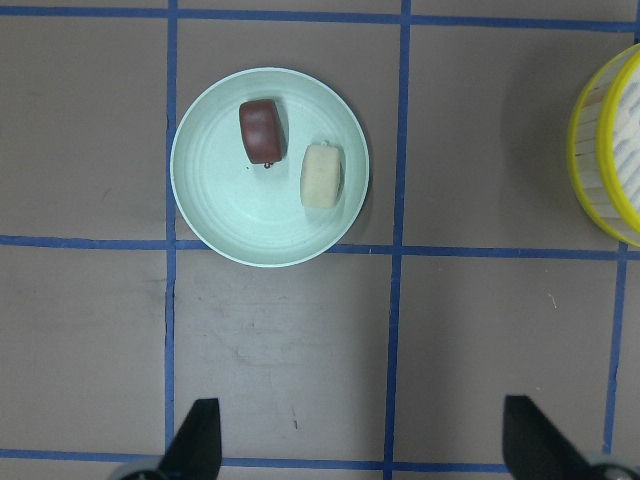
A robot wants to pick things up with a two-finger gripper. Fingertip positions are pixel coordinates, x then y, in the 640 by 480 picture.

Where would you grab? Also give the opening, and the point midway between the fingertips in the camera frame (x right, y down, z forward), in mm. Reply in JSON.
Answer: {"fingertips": [[292, 175], [349, 181]], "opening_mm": 60, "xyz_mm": [-4, -63, 477]}

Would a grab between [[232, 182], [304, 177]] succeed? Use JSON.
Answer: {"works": false, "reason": "misses"}

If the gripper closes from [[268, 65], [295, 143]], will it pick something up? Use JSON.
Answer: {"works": false, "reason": "slips"}

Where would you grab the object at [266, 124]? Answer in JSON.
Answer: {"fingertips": [[235, 140], [291, 132]]}

